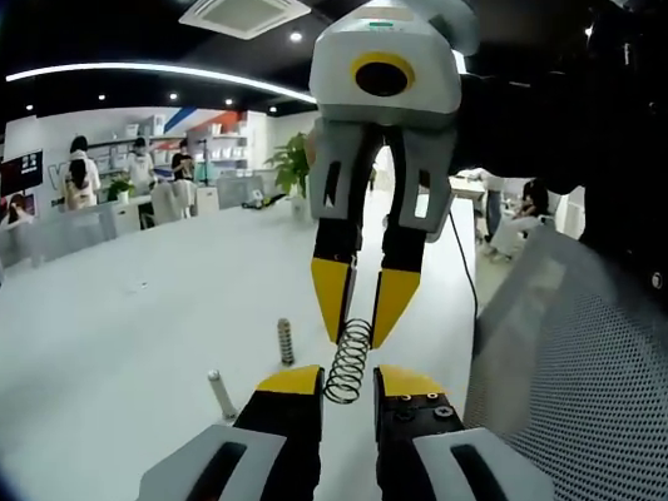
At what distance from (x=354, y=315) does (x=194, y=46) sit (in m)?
4.298

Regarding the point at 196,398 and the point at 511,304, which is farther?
the point at 511,304

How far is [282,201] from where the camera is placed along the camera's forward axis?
151.7 centimetres

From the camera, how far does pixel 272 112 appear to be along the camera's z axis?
5924 mm

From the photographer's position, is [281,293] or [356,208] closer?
[356,208]

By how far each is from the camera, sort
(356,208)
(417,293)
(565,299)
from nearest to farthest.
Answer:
1. (356,208)
2. (565,299)
3. (417,293)

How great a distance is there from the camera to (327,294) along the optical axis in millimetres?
138

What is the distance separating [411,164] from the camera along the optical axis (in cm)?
13.5

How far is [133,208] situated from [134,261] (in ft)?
7.536

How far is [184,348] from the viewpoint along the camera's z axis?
29.0cm

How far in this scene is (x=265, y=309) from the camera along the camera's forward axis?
397 millimetres

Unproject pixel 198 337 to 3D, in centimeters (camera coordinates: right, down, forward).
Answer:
(-18.7, 11.9, 31.7)

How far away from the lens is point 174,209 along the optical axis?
7.798ft

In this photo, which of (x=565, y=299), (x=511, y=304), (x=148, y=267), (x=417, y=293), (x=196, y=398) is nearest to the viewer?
(x=565, y=299)

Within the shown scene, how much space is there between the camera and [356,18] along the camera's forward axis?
79 mm

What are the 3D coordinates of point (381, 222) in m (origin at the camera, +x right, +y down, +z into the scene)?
(0.181, -0.107, 0.996)

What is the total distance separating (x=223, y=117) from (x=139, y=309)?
5.794 metres

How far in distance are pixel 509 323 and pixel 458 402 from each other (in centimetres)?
12.0

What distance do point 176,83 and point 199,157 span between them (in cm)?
157.4

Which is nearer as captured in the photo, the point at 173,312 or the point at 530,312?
the point at 530,312

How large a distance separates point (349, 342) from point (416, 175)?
0.319 feet

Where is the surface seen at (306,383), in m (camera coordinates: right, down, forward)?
(-0.011, 0.052, 0.094)

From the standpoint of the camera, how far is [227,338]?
1.053ft
